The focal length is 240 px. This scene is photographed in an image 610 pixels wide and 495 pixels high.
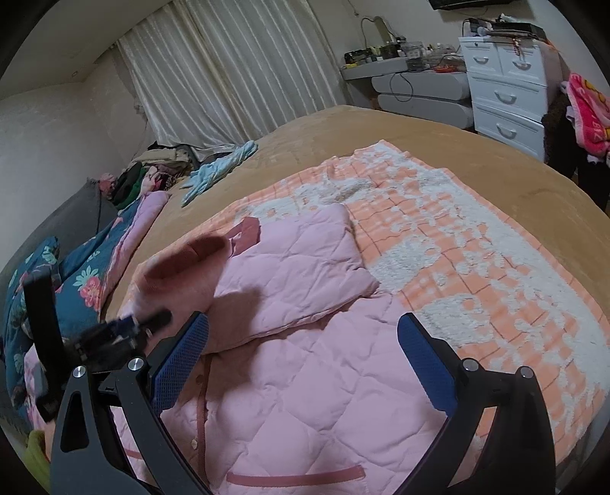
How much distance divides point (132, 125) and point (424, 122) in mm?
3004

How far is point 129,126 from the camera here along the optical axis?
194.1cm

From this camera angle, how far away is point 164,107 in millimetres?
1901

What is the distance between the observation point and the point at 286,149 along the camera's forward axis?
3.177 ft

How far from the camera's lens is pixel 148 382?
57 mm

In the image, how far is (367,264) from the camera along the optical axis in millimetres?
322

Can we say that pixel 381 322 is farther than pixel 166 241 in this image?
No

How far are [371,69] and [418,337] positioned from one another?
2340 mm

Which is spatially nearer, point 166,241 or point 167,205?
point 166,241

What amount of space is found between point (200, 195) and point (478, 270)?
1.096 meters

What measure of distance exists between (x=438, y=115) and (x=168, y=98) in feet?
8.546

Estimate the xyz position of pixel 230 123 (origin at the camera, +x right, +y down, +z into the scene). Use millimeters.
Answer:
(-814, -1398, 2231)

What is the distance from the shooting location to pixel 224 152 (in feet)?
7.402

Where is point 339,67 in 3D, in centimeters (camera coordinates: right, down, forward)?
(41.9, -211.2, 207.2)

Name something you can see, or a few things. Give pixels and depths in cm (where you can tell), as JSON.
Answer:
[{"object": "tan bed", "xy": [381, 130], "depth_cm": 71.5}, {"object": "white drawer chest", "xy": [506, 103]}]

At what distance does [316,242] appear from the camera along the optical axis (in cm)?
32.7

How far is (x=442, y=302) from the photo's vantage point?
22.8cm

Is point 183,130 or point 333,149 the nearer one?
point 333,149
